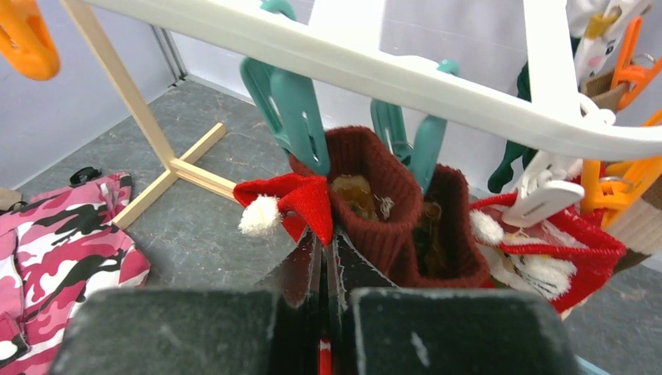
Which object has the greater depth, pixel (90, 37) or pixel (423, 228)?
Pixel (90, 37).
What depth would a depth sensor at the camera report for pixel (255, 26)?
9.1 centimetres.
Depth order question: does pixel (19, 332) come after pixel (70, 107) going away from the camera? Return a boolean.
False
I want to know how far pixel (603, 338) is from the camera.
41.0 centimetres.
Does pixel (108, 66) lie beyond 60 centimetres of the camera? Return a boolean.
False
